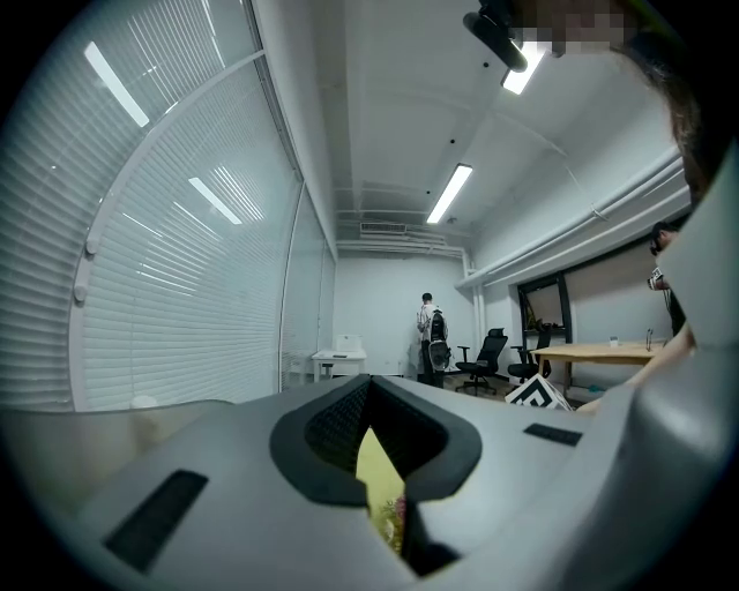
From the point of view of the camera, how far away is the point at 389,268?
3818 millimetres

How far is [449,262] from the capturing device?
4011mm

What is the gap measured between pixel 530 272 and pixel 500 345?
1.304 meters

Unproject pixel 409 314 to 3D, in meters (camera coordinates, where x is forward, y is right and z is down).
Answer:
(3.652, 0.827, 0.468)

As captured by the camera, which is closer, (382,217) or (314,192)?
(314,192)

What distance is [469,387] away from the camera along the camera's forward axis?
8.818 feet

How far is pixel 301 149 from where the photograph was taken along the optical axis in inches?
46.90

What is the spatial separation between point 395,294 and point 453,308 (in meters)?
1.401

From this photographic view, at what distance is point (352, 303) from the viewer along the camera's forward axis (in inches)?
139.95

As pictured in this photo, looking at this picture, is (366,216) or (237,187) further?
(366,216)

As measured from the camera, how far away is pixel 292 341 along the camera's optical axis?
4.484ft

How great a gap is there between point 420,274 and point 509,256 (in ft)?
6.360

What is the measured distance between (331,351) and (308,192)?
196.4 centimetres

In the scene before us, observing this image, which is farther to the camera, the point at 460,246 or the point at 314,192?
the point at 460,246

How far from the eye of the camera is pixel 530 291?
2595 millimetres

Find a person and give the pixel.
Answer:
[424,329]

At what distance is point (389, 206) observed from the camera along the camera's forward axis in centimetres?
322.0

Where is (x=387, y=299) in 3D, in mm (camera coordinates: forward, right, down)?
(3664, 355, 145)
